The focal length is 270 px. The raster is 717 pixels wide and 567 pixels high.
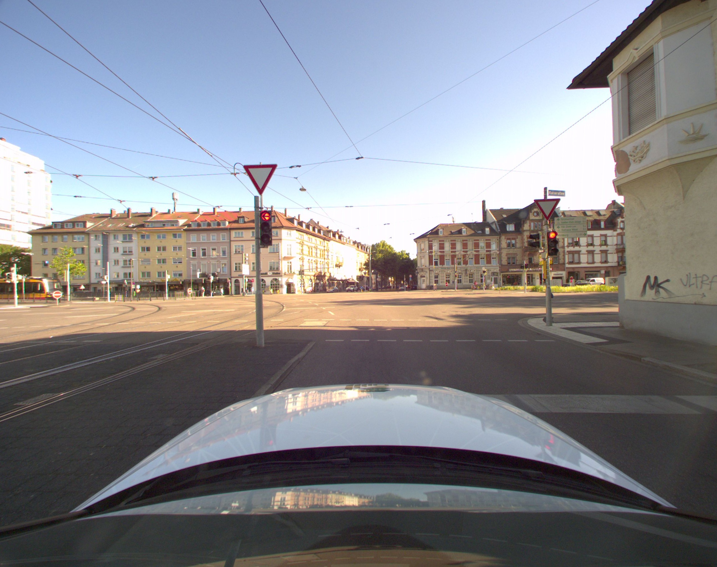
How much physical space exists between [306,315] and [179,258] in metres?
59.8

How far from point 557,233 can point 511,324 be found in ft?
11.0

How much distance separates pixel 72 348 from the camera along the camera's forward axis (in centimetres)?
643

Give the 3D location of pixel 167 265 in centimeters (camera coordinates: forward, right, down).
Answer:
(5845, -4272, -362)

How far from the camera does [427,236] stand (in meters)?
56.9

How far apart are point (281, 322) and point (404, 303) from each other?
405 inches

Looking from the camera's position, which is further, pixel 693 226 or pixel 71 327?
pixel 71 327

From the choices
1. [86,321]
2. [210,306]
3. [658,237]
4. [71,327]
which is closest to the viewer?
[658,237]

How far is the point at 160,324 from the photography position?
10.4m

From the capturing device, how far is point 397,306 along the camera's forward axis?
16.3 metres

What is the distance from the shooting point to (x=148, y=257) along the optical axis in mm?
58515

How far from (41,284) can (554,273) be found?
87254 millimetres

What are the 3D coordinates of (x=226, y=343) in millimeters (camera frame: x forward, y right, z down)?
(6566, -3341, 1500)

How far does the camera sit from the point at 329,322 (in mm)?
9871

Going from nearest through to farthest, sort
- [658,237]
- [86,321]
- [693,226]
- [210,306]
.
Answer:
[693,226], [658,237], [86,321], [210,306]

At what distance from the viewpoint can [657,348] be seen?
5.56m

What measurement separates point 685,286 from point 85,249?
8642 cm

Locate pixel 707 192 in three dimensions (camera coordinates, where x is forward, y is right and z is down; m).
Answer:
(5.68, 7.29, -1.86)

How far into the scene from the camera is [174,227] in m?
58.1

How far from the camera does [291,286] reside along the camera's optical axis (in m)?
59.4

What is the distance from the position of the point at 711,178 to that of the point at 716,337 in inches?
129

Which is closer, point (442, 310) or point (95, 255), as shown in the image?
point (442, 310)

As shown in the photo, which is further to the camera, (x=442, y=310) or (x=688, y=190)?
(x=442, y=310)
